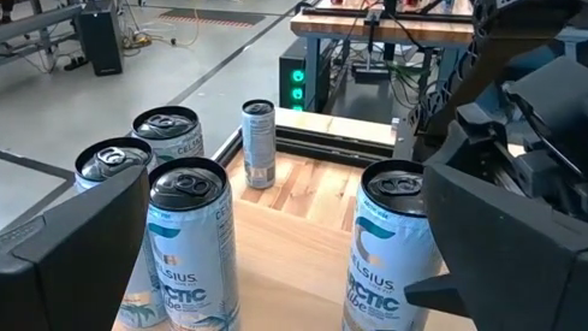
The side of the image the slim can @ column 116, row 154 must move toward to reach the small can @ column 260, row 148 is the right.
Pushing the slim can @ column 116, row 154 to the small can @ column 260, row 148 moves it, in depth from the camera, farther
